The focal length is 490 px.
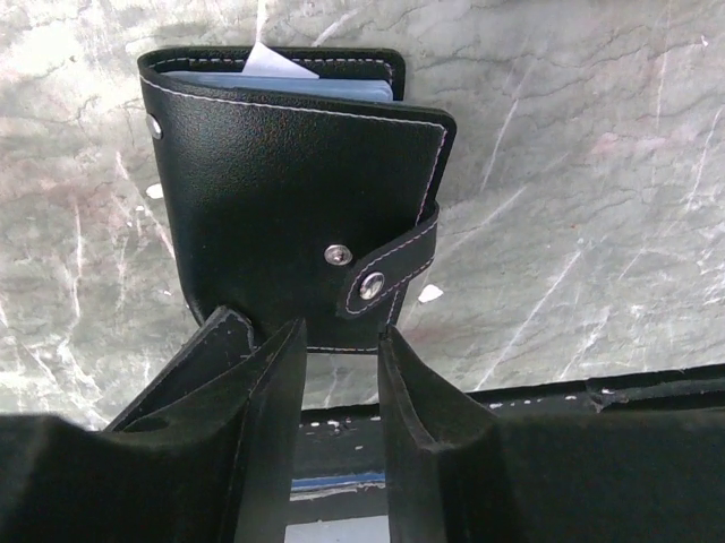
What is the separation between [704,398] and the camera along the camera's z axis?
0.835 ft

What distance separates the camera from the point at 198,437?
2.47 inches

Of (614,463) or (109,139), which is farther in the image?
(109,139)

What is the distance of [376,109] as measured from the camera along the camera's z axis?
12.8 cm

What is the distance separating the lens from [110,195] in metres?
0.158

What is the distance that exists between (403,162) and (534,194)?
56mm

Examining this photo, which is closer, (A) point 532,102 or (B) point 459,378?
(A) point 532,102

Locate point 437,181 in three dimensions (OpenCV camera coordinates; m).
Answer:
(0.022, -0.027, 0.146)

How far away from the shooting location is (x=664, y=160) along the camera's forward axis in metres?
0.162

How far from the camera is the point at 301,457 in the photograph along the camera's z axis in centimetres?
27.7

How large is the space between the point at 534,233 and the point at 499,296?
0.033m

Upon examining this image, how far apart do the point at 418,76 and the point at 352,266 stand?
62 millimetres

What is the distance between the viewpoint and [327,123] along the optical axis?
0.129 metres

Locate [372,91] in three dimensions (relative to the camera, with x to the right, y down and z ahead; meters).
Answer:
(0.003, -0.049, 0.133)

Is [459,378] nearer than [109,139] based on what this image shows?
No

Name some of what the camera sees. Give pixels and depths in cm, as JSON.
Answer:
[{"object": "black card holder", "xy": [299, 192], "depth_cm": 14.3}]

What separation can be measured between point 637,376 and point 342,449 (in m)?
0.158

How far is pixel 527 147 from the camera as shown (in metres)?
0.156
